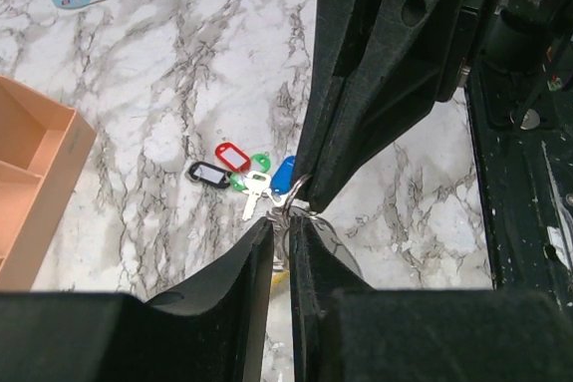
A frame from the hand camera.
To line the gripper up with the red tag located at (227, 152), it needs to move 6.8 centimetres to the left.
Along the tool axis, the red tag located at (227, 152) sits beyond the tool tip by 20.6 centimetres.
